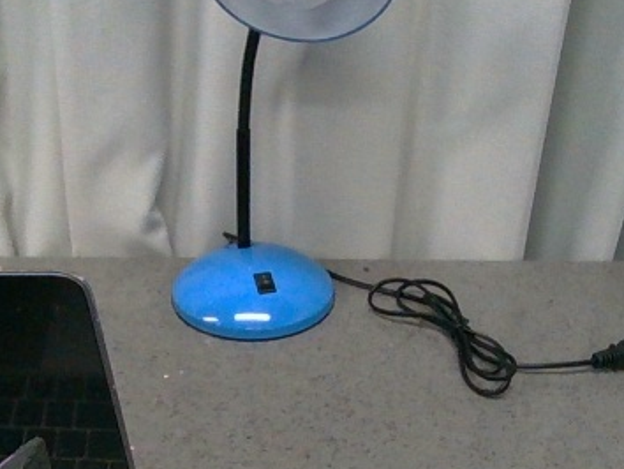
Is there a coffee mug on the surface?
No, no mug in view.
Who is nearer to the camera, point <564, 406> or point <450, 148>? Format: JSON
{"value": "point <564, 406>"}
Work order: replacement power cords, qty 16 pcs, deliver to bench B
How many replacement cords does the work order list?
16 pcs
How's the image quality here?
A bit soft and grainy, but readable.
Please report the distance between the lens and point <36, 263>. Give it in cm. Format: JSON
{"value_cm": 65.4}
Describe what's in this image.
A blue desk lamp with a black gooseneck and a bundled black power cord sits on a speckled grey surface in front of pale curtains, with part of a dark-screened device at the lower left.
